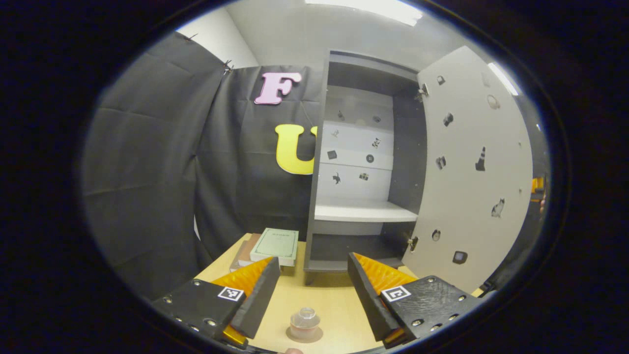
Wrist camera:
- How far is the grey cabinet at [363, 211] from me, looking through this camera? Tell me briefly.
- The z-distance from the camera to the grey cabinet at [363, 211] is 0.508 m.
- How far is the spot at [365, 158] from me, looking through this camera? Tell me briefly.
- The z-distance from the camera to the spot at [365, 158] is 0.711 m.
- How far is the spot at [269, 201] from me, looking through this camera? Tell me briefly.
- The z-distance from the camera to the spot at [269, 201] is 0.875 m.
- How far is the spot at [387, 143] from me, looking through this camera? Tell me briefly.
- The z-distance from the camera to the spot at [387, 143] is 0.703 m.
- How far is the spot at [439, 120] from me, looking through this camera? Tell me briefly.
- The z-distance from the camera to the spot at [439, 120] is 0.339 m.
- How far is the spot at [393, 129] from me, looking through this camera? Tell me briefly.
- The z-distance from the camera to the spot at [393, 129] is 0.697 m.
